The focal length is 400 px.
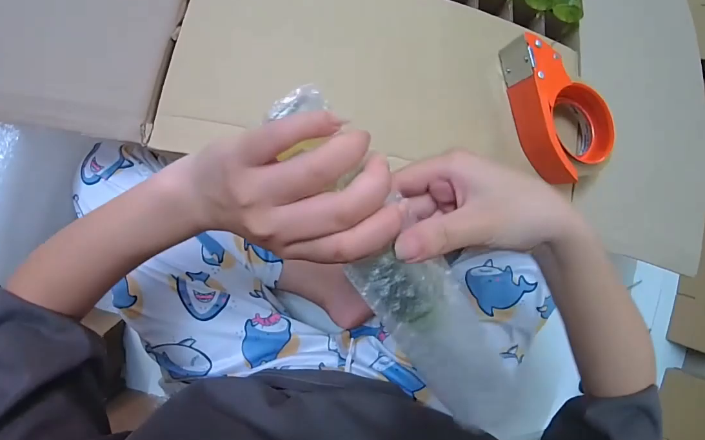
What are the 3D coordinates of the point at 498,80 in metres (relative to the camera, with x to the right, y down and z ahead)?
(0.158, -0.148, 0.385)

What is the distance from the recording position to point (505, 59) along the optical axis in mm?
373

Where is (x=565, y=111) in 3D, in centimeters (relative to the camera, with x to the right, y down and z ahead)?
(24.7, -12.6, 39.9)

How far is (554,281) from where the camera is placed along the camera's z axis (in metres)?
0.250

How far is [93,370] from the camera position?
0.234 meters

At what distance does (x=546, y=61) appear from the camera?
329 millimetres

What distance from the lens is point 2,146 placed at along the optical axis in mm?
271

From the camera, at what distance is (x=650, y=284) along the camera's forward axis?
627 mm

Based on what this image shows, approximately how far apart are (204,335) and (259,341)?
2.53 inches

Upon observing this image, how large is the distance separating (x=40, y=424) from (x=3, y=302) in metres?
0.107

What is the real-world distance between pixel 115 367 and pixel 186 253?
0.301 meters

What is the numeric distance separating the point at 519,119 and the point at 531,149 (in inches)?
1.27

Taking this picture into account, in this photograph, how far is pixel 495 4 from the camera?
0.419 m

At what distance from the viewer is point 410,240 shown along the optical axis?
0.644 ft

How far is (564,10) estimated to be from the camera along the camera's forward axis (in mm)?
385

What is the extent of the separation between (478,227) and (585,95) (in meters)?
0.255

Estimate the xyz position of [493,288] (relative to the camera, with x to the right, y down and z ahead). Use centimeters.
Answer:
(17.7, 8.1, 46.9)
